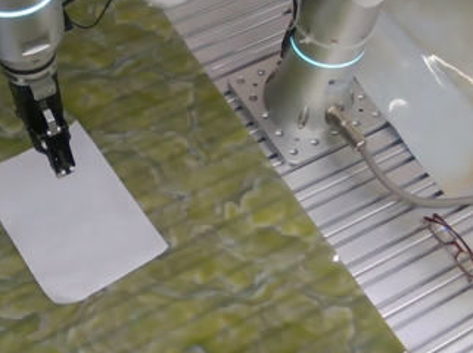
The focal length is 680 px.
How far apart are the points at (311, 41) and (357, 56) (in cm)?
8.6
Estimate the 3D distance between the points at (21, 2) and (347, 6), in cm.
51.5
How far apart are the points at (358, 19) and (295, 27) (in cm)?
11.4
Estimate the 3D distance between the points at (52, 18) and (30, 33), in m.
0.030
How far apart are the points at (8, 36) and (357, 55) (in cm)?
60.7
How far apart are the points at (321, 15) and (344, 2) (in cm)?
4.5
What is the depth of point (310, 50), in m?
1.079
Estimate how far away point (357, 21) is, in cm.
100.6
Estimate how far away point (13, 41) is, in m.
0.723
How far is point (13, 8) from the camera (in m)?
0.681
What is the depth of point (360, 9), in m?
0.985
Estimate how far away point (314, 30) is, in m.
1.042
